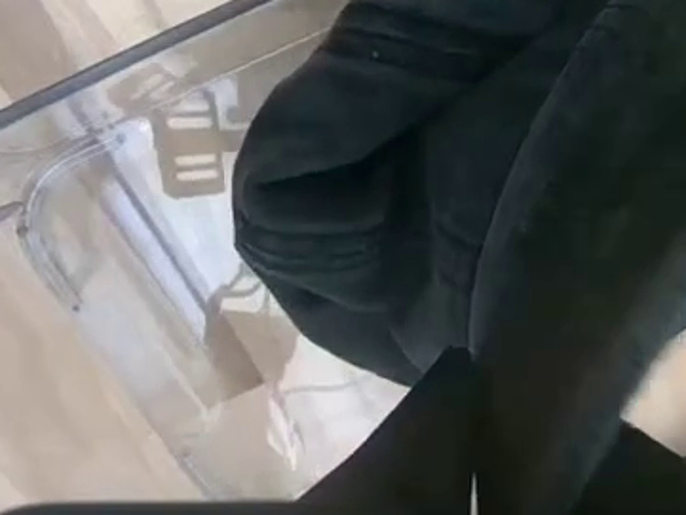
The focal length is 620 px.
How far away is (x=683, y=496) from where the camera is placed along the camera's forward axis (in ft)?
0.179

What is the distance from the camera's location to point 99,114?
0.187m

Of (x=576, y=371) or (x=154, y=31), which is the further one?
(x=154, y=31)

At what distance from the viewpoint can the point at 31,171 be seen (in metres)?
0.191

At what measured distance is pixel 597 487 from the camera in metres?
0.060

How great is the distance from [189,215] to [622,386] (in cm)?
15.6

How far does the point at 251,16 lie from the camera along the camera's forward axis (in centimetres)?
18.0

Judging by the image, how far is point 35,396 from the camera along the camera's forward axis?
0.705ft

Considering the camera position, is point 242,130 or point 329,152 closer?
point 329,152

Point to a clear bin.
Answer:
(114,209)

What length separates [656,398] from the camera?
23.5 centimetres

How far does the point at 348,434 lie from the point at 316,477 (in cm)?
2.2

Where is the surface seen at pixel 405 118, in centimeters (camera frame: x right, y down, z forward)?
(1.5, -3.3, 14.8)

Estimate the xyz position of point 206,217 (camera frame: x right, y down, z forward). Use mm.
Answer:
(-41, -12, 199)

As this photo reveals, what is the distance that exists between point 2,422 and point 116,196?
8.8cm

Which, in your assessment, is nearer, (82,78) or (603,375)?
(603,375)

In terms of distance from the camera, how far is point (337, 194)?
15.4 cm

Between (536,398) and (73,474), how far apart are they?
0.196 meters
